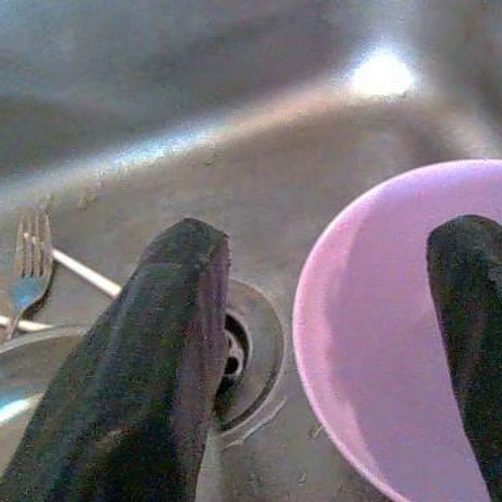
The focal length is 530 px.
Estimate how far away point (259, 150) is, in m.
0.336
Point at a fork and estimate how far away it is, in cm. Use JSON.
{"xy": [33, 243], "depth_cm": 31.8}
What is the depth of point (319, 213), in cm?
30.7
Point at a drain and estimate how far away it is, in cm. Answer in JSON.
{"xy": [252, 327], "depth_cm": 27.2}
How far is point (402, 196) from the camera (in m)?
0.227
